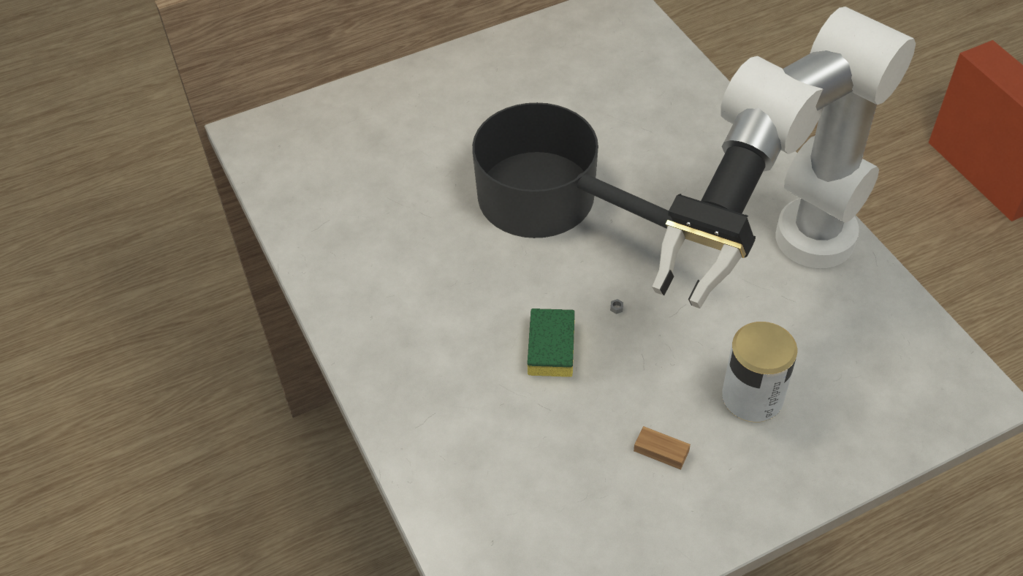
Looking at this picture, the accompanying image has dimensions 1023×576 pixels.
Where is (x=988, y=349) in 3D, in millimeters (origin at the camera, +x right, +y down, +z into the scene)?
(1002, 128, 2430)

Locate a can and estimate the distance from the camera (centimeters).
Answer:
(758, 371), 130.4 centimeters

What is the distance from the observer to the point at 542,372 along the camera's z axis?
1429mm

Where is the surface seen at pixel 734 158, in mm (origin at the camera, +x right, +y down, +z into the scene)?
(246, -143, 1273)

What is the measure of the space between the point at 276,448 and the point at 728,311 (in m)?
1.16

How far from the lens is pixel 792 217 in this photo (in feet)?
5.06

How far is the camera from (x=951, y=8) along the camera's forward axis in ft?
10.27

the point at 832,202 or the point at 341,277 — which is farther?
the point at 341,277

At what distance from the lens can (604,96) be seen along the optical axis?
1753mm

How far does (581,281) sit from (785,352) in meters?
0.32

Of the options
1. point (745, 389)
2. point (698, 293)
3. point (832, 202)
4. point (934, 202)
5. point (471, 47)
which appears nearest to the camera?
point (698, 293)

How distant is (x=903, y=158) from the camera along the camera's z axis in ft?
9.13

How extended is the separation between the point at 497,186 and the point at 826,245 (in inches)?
17.24

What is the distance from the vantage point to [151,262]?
2644 millimetres

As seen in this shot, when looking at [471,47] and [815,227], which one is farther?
[471,47]

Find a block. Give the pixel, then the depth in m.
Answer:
[661, 447], 1.350 m

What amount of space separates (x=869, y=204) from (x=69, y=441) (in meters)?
1.84

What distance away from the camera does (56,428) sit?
2.37 metres

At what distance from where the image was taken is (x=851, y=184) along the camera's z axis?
1418 mm
